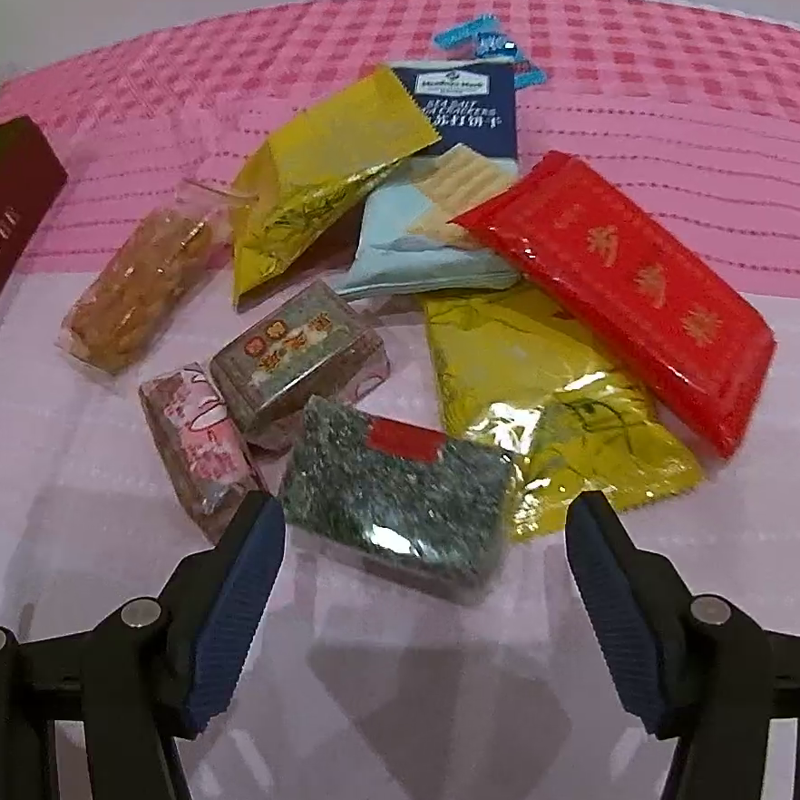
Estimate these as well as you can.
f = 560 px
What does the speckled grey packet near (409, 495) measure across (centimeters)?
about 3.5 cm
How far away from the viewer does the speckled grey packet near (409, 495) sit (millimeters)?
about 134 mm
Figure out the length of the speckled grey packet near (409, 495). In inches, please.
about 2.3 in
